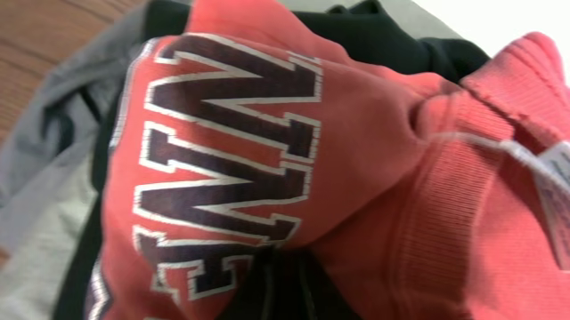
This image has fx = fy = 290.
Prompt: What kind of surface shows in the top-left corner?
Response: It's a brown surface that looks like wood.

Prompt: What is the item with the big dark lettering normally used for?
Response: Wearing as clothing

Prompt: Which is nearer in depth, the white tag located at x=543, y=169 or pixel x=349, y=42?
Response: The white tag located at x=543, y=169.

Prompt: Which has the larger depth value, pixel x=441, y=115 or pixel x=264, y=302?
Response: Pixel x=441, y=115.

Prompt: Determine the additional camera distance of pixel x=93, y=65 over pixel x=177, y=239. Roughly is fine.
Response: 13 cm.

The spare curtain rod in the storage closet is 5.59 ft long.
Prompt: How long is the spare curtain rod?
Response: The spare curtain rod is 5.59 ft long.

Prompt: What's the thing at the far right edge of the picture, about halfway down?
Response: It looks like a white label or tag on the fabric.

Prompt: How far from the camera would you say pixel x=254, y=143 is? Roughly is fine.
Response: 8 cm.

